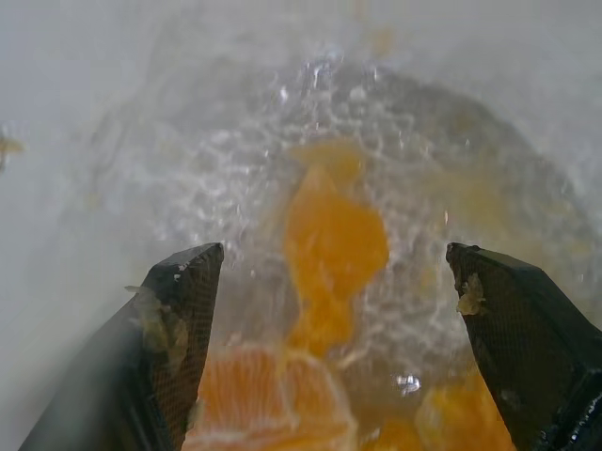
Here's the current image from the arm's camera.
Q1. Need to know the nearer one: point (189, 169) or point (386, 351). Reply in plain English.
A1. Point (386, 351), by the look of it.

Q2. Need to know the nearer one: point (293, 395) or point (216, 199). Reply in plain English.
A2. Point (293, 395), by the look of it.

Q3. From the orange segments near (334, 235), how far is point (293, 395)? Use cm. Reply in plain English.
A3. roughly 4.8 cm

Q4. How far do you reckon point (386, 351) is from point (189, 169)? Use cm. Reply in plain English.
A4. I'd say 8.9 cm.

